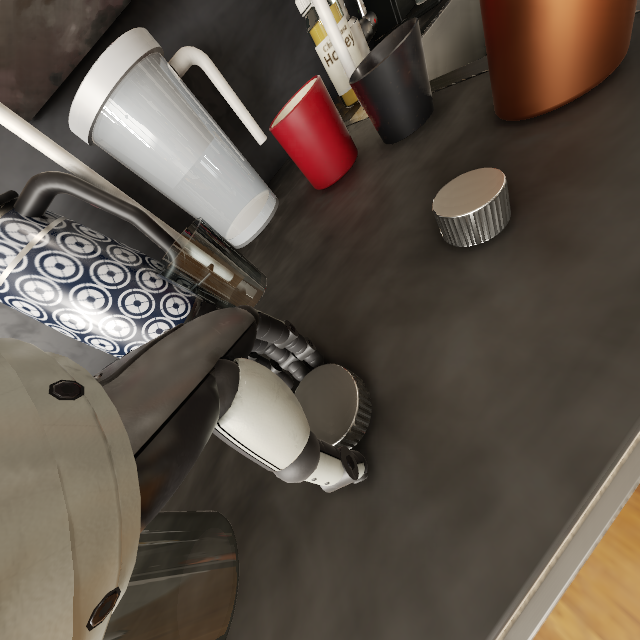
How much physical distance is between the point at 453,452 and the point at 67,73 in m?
0.614

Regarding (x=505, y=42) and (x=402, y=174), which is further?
(x=402, y=174)

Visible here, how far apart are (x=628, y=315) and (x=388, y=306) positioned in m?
0.104

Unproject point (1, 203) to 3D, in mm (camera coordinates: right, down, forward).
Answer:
(-311, -114, 239)

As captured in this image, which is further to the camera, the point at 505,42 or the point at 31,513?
the point at 505,42

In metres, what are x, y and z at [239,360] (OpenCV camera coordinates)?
(-0.026, 0.013, 0.080)

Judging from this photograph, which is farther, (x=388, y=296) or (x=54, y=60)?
(x=54, y=60)

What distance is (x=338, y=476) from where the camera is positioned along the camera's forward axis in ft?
0.321

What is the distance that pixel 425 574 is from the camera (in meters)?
0.095

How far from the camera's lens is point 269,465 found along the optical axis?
0.260 ft

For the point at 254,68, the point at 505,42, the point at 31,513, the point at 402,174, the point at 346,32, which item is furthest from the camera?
the point at 254,68

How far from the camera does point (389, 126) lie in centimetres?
26.5

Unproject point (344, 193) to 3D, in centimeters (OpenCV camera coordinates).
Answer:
(2.9, -15.2, 29.4)

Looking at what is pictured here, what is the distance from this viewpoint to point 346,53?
1.153 feet

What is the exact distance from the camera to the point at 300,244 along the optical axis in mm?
298

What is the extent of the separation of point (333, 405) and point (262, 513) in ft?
0.275

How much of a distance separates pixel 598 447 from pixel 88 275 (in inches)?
16.19

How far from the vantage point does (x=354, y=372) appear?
6.31 inches

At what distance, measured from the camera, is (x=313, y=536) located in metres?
0.126

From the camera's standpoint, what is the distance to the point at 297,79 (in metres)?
0.497

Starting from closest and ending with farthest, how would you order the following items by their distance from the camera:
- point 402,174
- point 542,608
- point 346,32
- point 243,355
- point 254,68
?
point 243,355, point 542,608, point 402,174, point 346,32, point 254,68

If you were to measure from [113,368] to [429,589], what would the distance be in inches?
5.22

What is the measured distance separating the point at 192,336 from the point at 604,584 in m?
1.044
